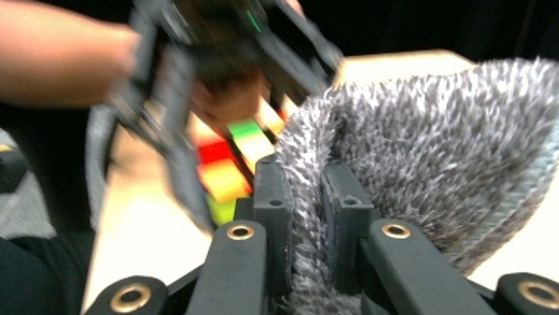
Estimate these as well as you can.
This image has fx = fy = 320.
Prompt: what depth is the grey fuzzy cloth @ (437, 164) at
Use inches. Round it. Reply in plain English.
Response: Relative to the camera, the grey fuzzy cloth @ (437, 164) sits at a depth of 4 inches.

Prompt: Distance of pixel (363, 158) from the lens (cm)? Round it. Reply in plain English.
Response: In camera coordinates, pixel (363, 158) has a depth of 10 centimeters.

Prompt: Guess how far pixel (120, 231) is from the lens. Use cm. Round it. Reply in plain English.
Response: The camera is separated from pixel (120, 231) by 26 centimeters.

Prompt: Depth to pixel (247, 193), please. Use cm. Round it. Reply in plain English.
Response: Pixel (247, 193) appears at a camera distance of 13 centimeters.

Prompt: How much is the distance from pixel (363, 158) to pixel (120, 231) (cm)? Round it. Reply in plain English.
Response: The estimated distance from pixel (120, 231) to pixel (363, 158) is 23 centimeters.

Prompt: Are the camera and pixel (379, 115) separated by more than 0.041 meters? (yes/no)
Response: yes

